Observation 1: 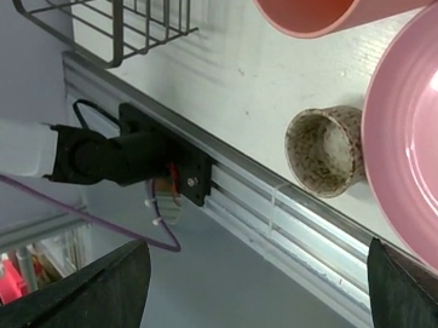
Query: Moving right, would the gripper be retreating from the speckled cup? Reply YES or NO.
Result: NO
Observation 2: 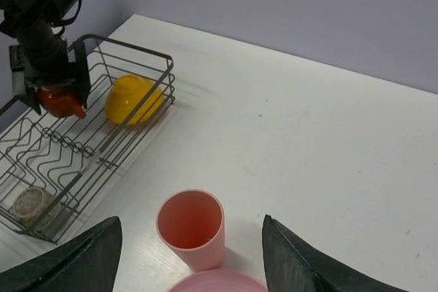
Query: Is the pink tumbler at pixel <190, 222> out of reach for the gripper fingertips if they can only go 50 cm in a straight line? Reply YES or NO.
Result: NO
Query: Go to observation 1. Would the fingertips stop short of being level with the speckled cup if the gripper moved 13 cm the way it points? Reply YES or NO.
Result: YES
